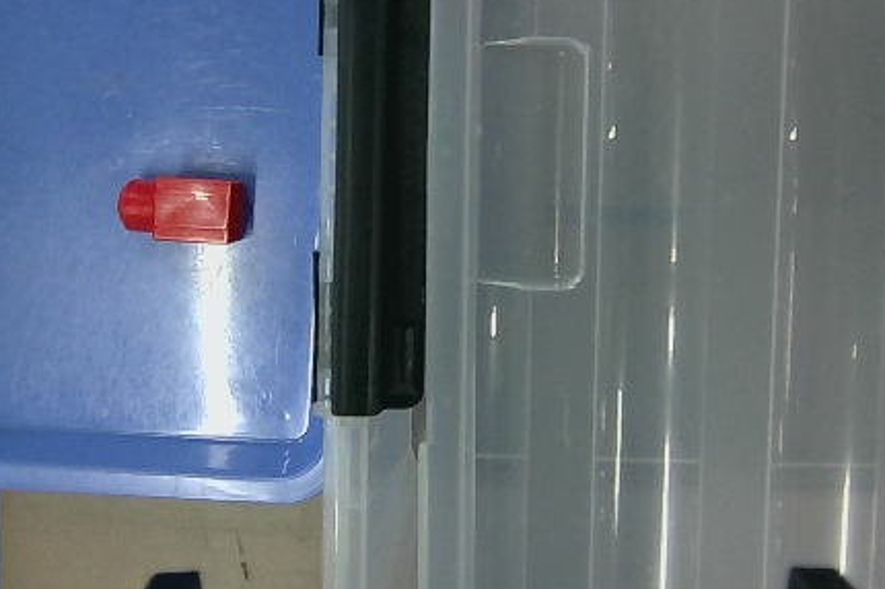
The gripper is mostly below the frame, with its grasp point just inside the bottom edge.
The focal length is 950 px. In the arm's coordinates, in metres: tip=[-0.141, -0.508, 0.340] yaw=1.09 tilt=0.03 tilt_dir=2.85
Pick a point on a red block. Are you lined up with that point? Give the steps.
Red block: pixel (186, 209)
Going straight down, the gripper lands at: (455, 298)
Gap right in the image ≈ -0.132 m
Gap up in the image ≈ 0.048 m
Image right, in the arm's axes = (cos(yaw), sin(yaw)) = (cos(1.09), sin(1.09)) = (0.462, 0.887)
Image up, in the arm's axes = (-sin(yaw), cos(yaw)) = (-0.887, 0.462)
Move = gap right * image right + gap up * image up = -0.132 * (0.462, 0.887) + 0.048 * (-0.887, 0.462) = (-0.104, -0.095) m
Goal = tip + move = (-0.141, -0.508) + (-0.104, -0.095) = (-0.245, -0.603) m
Distance to move = sqrt((-0.104)^2 + (-0.095)^2) = 0.141 m
Lined up (within 0.02 m)? 0.141 >= 0.02, so no
